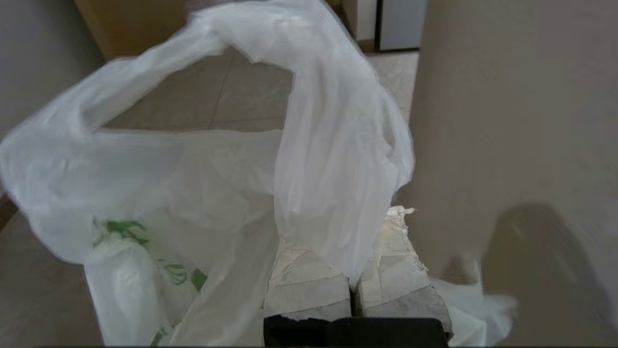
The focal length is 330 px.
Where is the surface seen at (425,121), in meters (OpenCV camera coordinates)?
(0.224, -0.100, 0.647)

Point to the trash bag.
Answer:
(182, 188)

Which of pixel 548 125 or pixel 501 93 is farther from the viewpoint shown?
pixel 501 93

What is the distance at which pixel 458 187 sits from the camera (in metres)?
0.509

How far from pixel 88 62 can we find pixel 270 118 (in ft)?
3.132

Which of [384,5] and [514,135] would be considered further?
[384,5]

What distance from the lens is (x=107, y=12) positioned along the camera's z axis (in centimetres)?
143.6

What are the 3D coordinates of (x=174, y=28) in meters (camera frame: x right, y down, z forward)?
(-0.859, -0.928, 2.137)

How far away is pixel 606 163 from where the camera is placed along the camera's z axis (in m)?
0.241

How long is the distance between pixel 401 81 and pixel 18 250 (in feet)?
5.322

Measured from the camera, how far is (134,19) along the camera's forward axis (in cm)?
164.9

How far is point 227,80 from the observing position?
174.6cm

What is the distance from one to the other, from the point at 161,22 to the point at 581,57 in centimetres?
215.9

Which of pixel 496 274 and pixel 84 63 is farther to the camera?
pixel 84 63

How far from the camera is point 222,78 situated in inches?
69.28

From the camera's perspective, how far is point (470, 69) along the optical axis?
44.2cm

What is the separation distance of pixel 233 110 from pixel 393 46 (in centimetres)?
93.1

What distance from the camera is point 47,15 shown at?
1.373 metres
